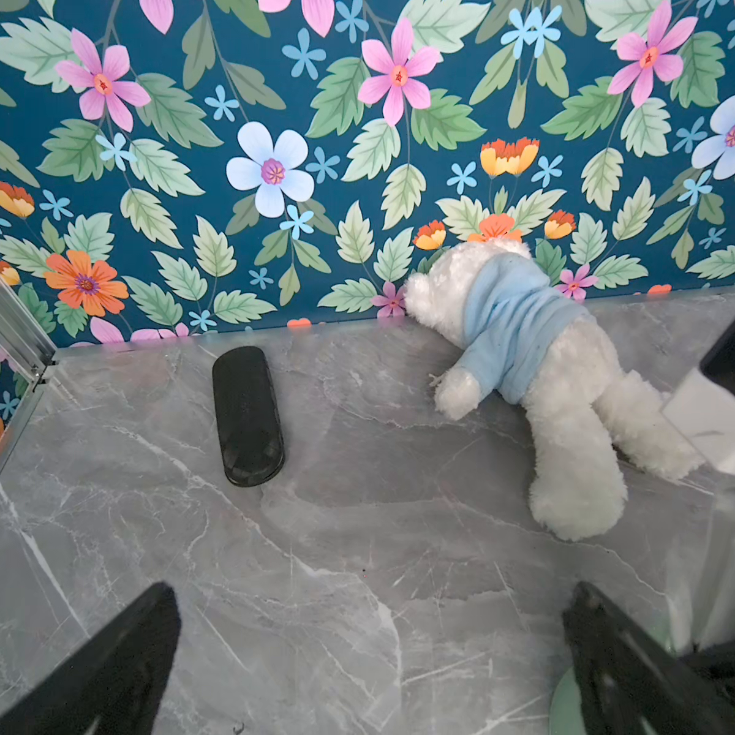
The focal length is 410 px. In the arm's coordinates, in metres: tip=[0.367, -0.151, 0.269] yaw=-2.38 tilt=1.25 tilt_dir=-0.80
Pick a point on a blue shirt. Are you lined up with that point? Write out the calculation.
Blue shirt: pixel (528, 355)
Spot straight below the gripper: below the picture
Offset right in the picture: about 0.132 m
Offset up in the picture: about 0.237 m
Picture right, in the arm's axes = (cos(yaw), sin(yaw)) = (cos(-2.38), sin(-2.38)) = (-0.724, -0.690)
Picture up, in the arm's axes = (-sin(yaw), cos(yaw)) = (0.690, -0.724)
Move = offset right * picture right + offset up * picture up = 0.132 * (-0.724, -0.690) + 0.237 * (0.690, -0.724) = (0.068, -0.263) m
New position = tip + move = (0.367, -0.151) + (0.068, -0.263) = (0.435, -0.414) m
Length of the move = sqrt(0.068^2 + (-0.263)^2) = 0.272 m
Lined up (within 0.02 m)? 0.272 >= 0.02, so no
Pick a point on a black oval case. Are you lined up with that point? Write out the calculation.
Black oval case: pixel (248, 418)
Spot straight below the gripper: below the picture
Offset right in the picture: about -0.132 m
Offset up in the picture: about 0.222 m
Picture right, in the arm's axes = (cos(yaw), sin(yaw)) = (cos(-2.38), sin(-2.38)) = (-0.724, -0.690)
Picture up, in the arm's axes = (-sin(yaw), cos(yaw)) = (0.690, -0.724)
Move = offset right * picture right + offset up * picture up = -0.132 * (-0.724, -0.690) + 0.222 * (0.690, -0.724) = (0.249, -0.070) m
New position = tip + move = (0.367, -0.151) + (0.249, -0.070) = (0.616, -0.221) m
Length of the move = sqrt(0.249^2 + (-0.070)^2) = 0.259 m
Lined up (within 0.02 m)? 0.259 >= 0.02, so no
